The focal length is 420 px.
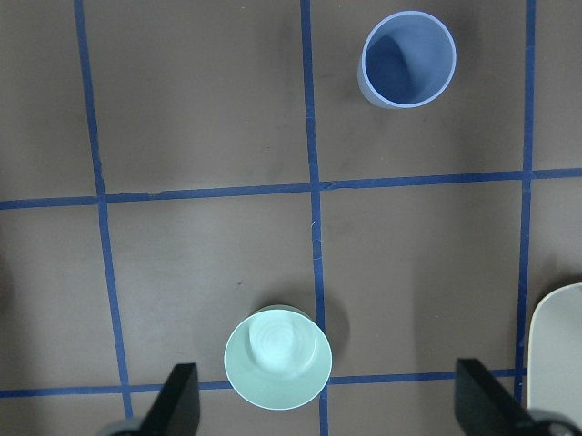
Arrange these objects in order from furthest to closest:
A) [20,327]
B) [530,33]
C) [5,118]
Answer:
[20,327]
[5,118]
[530,33]

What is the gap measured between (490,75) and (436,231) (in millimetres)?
177

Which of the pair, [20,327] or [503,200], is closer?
[503,200]

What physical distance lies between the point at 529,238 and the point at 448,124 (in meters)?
0.16

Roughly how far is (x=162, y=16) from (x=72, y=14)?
9.7 cm

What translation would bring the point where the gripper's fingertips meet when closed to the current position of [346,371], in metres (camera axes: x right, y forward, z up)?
(0.055, 0.356, -0.129)

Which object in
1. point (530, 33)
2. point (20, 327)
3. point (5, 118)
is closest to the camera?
point (530, 33)

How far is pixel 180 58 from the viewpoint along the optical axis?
455 mm

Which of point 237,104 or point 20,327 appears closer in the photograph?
point 237,104

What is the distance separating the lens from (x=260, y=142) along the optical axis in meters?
0.47

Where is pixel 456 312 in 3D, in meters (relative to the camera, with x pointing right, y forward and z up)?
(0.194, 0.500, -0.111)

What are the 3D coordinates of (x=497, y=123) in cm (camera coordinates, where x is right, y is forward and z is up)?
(22.5, 46.1, 10.4)

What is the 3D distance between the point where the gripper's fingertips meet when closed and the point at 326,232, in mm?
330

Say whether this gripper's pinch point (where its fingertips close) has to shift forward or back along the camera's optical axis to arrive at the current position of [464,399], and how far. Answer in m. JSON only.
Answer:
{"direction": "back", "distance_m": 0.022}

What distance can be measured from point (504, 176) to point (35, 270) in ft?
1.82

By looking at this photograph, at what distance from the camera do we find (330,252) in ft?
1.61

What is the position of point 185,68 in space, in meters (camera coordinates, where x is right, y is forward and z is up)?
(-0.116, 0.457, 0.164)

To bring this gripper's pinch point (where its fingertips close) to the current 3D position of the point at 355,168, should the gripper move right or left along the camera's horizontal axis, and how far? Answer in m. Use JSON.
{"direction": "right", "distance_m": 0.058}

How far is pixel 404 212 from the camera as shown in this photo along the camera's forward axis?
480 millimetres

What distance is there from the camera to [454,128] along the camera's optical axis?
463 mm

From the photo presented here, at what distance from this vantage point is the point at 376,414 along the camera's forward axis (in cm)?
52.6

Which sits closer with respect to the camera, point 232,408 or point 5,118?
point 5,118

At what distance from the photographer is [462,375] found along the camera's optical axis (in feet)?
0.46

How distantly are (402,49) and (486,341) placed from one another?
0.35 m

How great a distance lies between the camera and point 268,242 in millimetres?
489

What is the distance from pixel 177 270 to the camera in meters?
0.50

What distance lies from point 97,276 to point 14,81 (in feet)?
0.78
